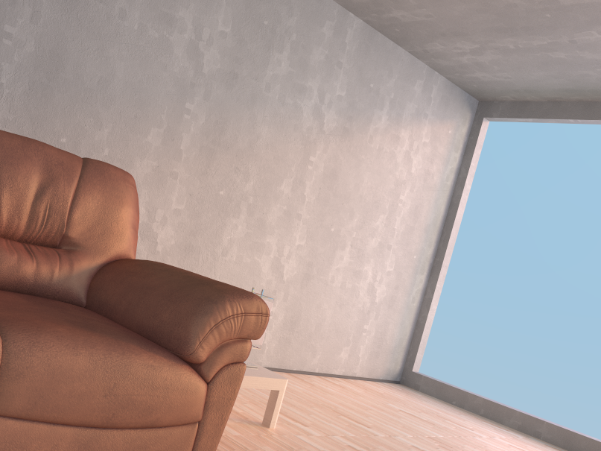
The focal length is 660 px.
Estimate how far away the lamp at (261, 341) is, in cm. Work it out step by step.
Endpoints: (263, 288), (247, 366)
Actual size ~ 38.1 cm
Size in the image = sqrt((263 - 247)**2 + (366 - 288)**2) = 80 px
Depth = focal length * actual size / size in the image = 660 * 38.1 / 80 = 314.3 cm
